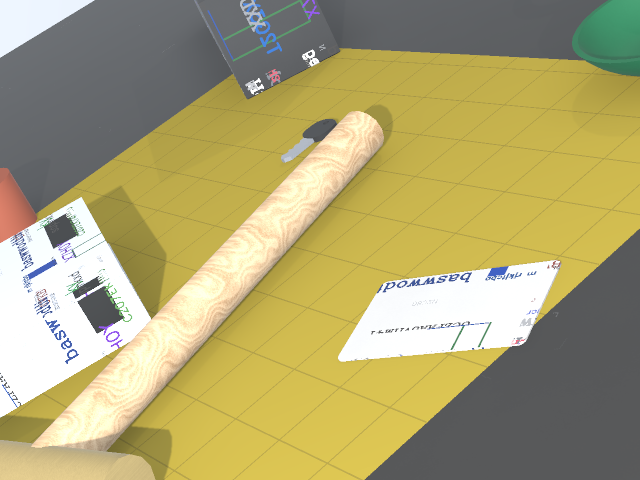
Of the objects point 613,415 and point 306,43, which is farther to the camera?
point 306,43

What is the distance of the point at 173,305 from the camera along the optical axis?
2.032 feet

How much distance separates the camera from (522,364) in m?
0.511

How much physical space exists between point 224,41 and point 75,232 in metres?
0.200

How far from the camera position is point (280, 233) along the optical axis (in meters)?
0.659

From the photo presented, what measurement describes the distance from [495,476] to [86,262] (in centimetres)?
29.0

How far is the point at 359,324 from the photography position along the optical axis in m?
0.585

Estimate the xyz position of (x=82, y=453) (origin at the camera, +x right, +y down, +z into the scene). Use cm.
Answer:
(-9.3, 8.4, 54.2)

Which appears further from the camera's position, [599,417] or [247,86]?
[247,86]

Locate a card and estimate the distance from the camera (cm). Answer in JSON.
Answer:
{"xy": [452, 312], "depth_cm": 56.1}

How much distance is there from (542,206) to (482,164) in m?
0.066

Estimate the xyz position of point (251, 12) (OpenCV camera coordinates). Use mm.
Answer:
(-43, -143, 866)

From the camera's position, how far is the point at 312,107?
0.826 metres

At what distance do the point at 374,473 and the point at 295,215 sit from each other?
201 mm

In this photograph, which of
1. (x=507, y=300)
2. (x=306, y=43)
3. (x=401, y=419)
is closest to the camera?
(x=401, y=419)

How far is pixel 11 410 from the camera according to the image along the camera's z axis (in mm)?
659

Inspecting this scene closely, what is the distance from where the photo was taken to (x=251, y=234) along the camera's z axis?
2.139ft

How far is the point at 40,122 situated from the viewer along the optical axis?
1.047 meters
